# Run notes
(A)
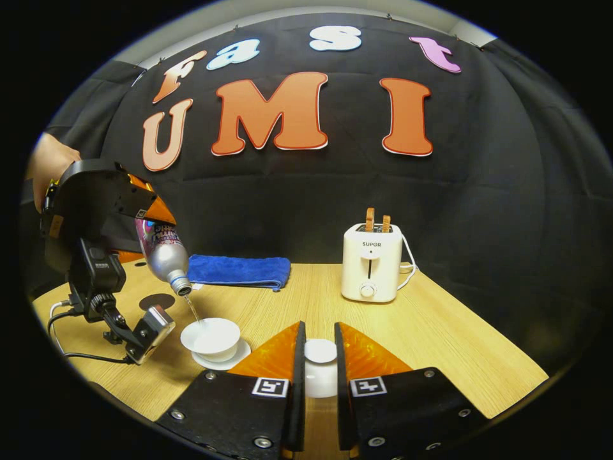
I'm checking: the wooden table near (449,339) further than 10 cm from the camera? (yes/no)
Yes.
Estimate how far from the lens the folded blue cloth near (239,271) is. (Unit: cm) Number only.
57.9
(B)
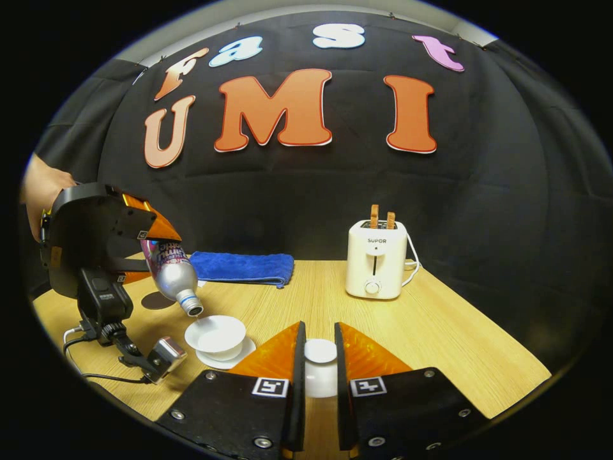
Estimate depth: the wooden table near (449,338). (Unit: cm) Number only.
22.5
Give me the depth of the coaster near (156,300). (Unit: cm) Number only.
36.0
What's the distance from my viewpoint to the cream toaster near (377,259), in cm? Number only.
38.3
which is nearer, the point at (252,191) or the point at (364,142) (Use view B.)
point at (364,142)
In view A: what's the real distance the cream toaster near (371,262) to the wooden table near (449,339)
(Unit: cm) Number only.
23.2
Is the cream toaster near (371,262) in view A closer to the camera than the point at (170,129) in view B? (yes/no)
Yes.
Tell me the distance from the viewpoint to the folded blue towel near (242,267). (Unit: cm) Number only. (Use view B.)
57.9
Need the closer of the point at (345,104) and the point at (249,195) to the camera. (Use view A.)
point at (345,104)
